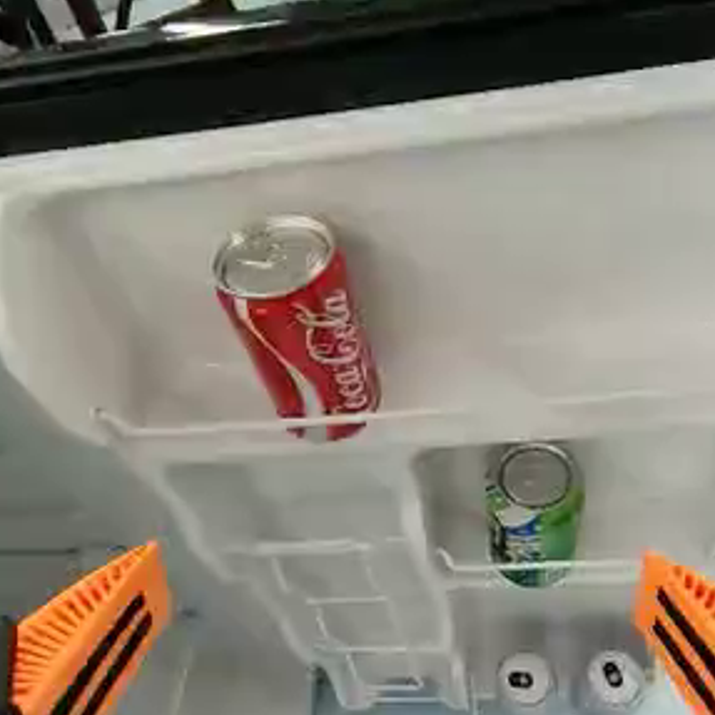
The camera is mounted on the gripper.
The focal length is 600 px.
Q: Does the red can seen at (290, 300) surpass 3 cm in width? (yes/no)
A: Yes.
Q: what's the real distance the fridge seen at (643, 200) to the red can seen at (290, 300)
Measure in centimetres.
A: 16.1 cm.
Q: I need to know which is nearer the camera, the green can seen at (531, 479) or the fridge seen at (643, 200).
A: The fridge.
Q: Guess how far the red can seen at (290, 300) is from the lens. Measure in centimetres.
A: 24.1 cm.
